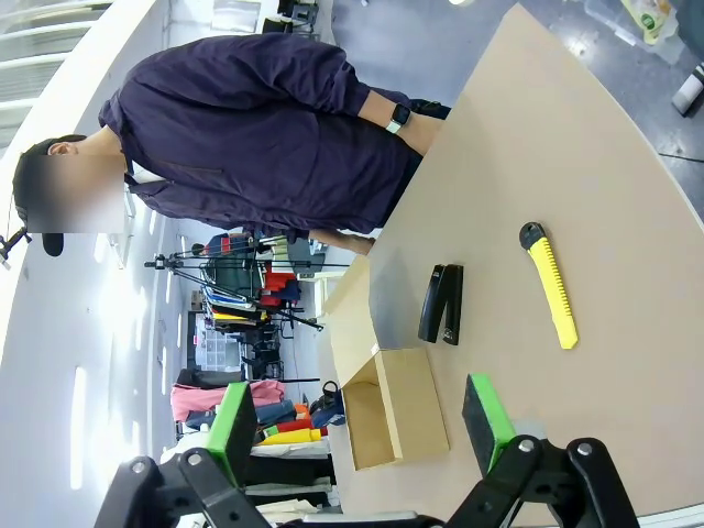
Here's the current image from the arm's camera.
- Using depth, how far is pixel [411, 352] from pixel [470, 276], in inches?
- approx 7.0 inches
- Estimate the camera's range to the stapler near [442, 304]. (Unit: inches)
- Close to 22.0 inches.
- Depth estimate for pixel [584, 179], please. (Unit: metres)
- 0.353 metres, roughly.
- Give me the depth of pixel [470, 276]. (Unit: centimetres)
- Roughly 54.8 centimetres.
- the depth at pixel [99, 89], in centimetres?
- Somewhere near 266.0 centimetres.
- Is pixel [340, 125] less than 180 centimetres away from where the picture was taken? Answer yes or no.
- Yes.
